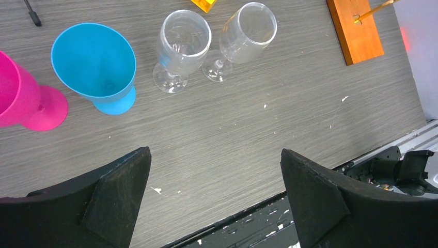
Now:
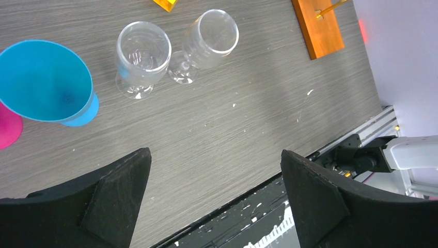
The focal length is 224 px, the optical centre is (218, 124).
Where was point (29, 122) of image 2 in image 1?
[74, 108]
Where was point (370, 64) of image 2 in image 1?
[413, 73]
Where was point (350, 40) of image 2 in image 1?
[390, 47]
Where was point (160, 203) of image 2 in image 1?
[186, 198]
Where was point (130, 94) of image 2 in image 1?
[165, 87]
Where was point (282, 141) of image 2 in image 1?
[313, 146]
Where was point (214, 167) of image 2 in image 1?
[242, 167]
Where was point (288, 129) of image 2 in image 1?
[320, 135]
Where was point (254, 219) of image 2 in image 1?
[281, 226]
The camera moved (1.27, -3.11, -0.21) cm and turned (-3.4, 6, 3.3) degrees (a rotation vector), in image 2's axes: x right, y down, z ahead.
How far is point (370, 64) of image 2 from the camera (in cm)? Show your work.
Match in image 1: (413, 73)
Lens distortion: small
With the camera's turn undone = (413, 73) rotated by (3.4, -6, -3.3) degrees = (374, 54)
Parallax in y = 54 − 64 = -10 px
Pixels from centre = 54 − 124 = -70 px
Depth = (focal length × move down − pixels from centre × move ahead) / parallax = (224 × (-3.11) − (-70) × (-0.21)) / (-10) = (-696.64 − 14.7) / (-10) = -711.34 / (-10) = 71.1 cm
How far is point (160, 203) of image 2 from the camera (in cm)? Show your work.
Match in image 1: (186, 198)
Lens distortion: small
With the camera's turn undone = (186, 198) rotated by (3.4, -6, -3.3) degrees = (166, 187)
Parallax in y = 187 − 203 = -16 px
Pixels from centre = 187 − 124 = 63 px
Depth = (focal length × move down − pixels from centre × move ahead) / parallax = (224 × (-3.11) − 63 × (-0.21)) / (-16) = (-696.64 − (-13.23)) / (-16) = -683.41 / (-16) = 42.7 cm
